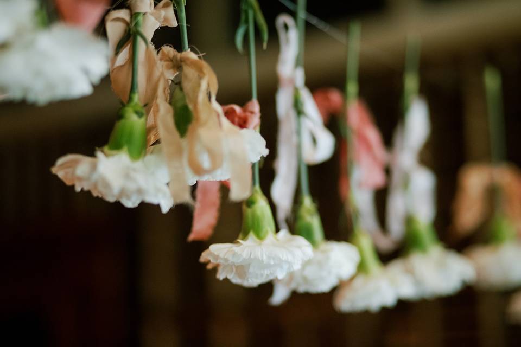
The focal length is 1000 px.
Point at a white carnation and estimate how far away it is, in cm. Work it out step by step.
Location: (118, 178)
Edges: (54, 166), (167, 187)
Span in pixels = √((167 - 54)² + (187 - 166)²) = 115 px
True span ≈ 5.5 cm
Depth = focal length · true span / span in pixels = 1000 · 5.5 / 115 = 47.8 cm
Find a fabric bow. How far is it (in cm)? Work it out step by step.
Location: (287, 123)
Edges: (285, 225), (288, 15)
Span in pixels = √((288 - 285)² + (225 - 15)²) = 210 px
True span ≈ 14.1 cm
Depth = focal length · true span / span in pixels = 1000 · 14.1 / 210 = 67.1 cm
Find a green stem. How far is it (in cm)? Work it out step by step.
Location: (253, 78)
Edges: (249, 6), (256, 185)
Span in pixels = √((256 - 249)² + (185 - 6)²) = 179 px
True span ≈ 10.4 cm
Depth = focal length · true span / span in pixels = 1000 · 10.4 / 179 = 58.1 cm
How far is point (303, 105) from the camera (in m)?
0.67
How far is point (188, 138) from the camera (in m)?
0.49
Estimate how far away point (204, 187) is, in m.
0.59
